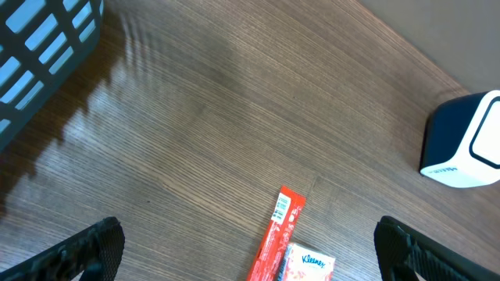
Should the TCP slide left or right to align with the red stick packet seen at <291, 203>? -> Right for the red stick packet seen at <291, 203>.
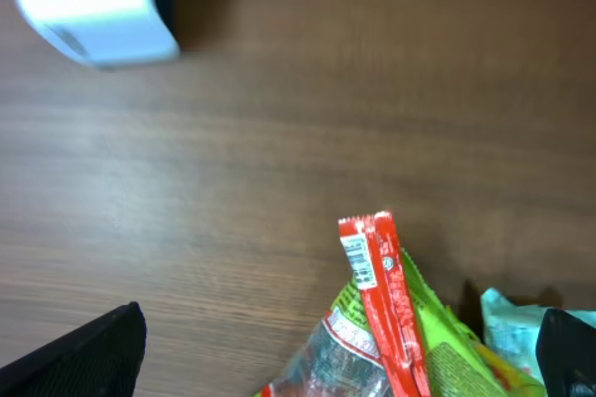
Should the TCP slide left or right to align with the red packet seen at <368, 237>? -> Right for the red packet seen at <368, 237>.
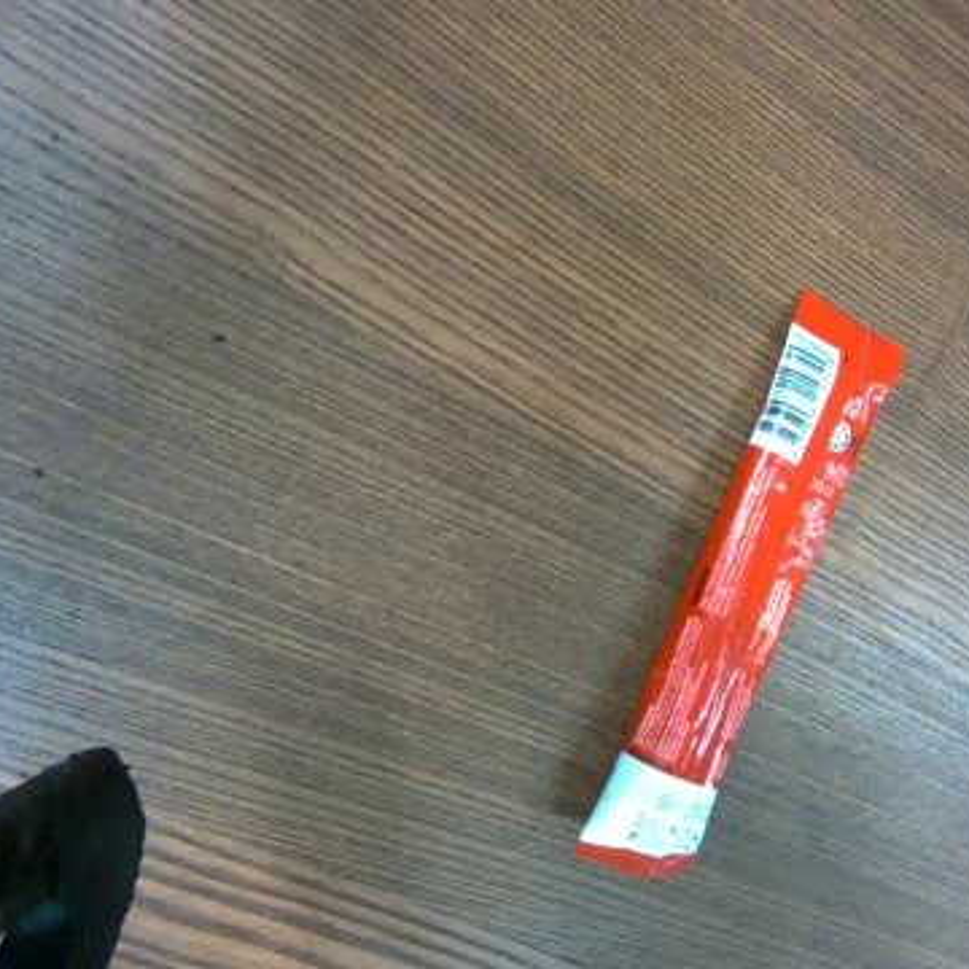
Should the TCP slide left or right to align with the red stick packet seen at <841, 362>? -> Right for the red stick packet seen at <841, 362>.
